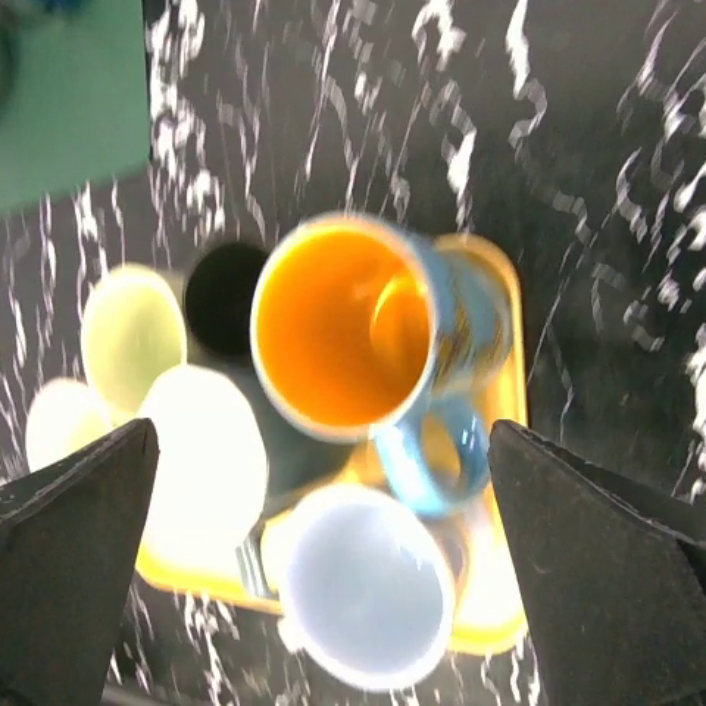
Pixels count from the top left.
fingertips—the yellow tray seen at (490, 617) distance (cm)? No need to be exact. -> 22
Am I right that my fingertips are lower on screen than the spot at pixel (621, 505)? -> no
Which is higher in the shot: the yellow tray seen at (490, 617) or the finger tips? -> the finger tips
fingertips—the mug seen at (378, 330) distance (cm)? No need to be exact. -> 19
